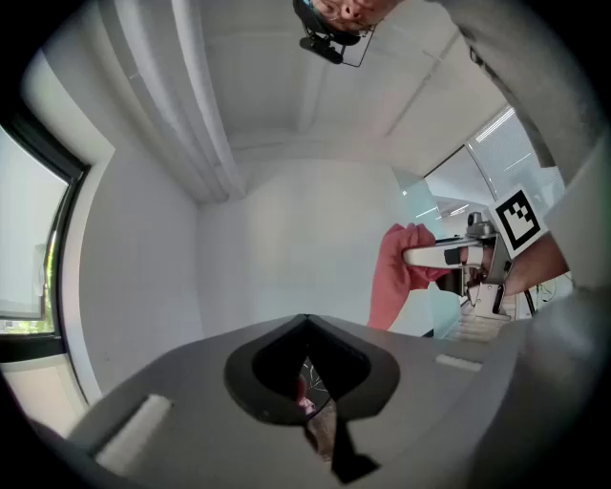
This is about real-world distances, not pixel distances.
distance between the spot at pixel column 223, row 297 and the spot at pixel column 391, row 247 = 1.33 m.
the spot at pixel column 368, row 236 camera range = 1.37 m.
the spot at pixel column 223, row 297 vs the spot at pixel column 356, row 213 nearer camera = The spot at pixel column 223, row 297.
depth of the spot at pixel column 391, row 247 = 0.19 m.
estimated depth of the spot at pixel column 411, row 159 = 1.82 m.
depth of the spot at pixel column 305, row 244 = 1.28 m.
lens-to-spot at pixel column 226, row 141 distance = 0.77 m.
